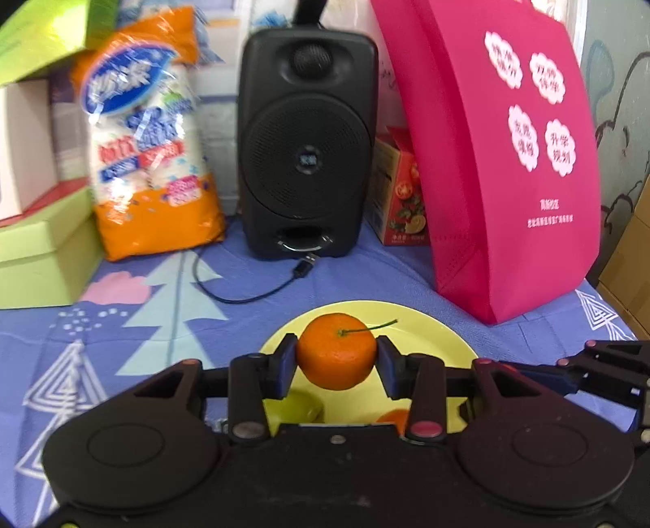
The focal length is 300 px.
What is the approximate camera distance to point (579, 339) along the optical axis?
10.47 inches

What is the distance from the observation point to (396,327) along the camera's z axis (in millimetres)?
256

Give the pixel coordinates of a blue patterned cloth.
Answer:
[122,325]

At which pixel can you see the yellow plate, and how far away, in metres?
(431, 337), 0.246 metres

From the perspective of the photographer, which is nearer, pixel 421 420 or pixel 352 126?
pixel 421 420

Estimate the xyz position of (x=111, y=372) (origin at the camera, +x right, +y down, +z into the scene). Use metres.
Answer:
(-0.180, 0.084, 0.183)

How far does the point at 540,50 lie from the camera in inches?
9.91

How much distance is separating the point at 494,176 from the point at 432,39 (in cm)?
13.9

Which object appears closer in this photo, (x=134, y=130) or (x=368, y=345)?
(x=368, y=345)

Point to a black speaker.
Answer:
(307, 142)

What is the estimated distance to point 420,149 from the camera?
0.272 meters

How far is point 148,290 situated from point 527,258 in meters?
0.378

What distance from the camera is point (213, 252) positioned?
310 mm

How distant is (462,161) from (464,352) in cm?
15.8

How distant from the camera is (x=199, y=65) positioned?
263mm

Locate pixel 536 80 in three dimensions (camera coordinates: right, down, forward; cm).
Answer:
(24.7, -23.2, 25.9)

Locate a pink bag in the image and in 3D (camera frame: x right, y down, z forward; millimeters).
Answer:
(508, 163), at (161, -98, 239)

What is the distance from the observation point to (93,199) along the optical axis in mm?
237

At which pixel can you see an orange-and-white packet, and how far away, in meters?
(150,142), 0.239 meters

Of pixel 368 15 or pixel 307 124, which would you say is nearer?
pixel 307 124

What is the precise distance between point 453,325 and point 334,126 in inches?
8.16

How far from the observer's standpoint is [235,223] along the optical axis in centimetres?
36.0

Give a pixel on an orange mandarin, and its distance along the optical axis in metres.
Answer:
(336, 345), 0.131 metres
